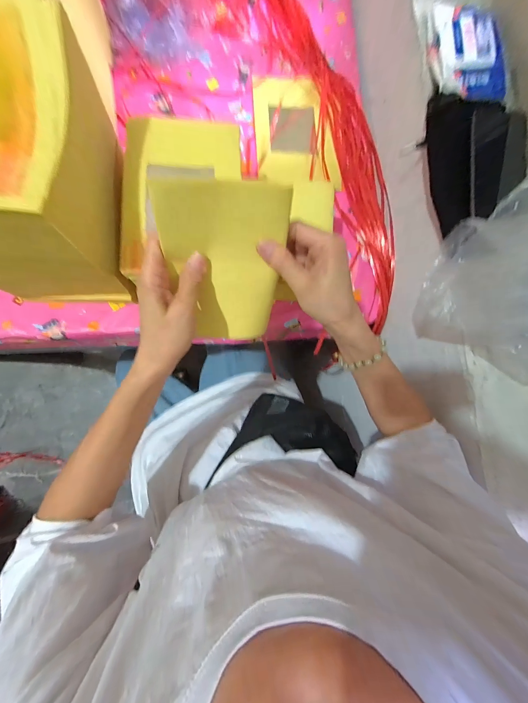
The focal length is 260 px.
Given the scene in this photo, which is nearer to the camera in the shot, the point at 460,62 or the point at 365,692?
the point at 365,692

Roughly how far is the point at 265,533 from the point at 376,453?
18.4 cm

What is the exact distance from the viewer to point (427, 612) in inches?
6.90

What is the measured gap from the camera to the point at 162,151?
348 mm

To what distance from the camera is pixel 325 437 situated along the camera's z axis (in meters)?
0.442

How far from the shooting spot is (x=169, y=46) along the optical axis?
474mm

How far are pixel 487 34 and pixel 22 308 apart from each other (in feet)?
2.541

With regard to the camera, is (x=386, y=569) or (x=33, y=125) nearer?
(x=386, y=569)

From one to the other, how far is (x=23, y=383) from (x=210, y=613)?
1240 mm

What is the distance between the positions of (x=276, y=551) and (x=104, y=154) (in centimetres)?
51.4

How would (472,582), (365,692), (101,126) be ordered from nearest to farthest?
1. (365,692)
2. (472,582)
3. (101,126)

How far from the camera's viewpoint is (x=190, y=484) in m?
0.425

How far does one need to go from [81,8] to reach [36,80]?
11.16 inches

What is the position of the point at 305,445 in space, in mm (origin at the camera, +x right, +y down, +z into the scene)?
(71, 163, 446)

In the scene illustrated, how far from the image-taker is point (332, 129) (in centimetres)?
49.5

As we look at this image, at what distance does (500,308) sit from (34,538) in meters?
0.509

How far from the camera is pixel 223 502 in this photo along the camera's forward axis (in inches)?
11.56

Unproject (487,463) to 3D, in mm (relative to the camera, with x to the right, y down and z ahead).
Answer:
(281, 141, 326)

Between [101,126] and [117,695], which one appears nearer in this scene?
[117,695]

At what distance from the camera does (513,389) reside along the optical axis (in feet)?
1.098

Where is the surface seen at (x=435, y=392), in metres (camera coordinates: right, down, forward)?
(0.256, 0.061, 0.387)

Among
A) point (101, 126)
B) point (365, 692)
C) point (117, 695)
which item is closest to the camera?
point (365, 692)

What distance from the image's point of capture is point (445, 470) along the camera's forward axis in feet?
0.914
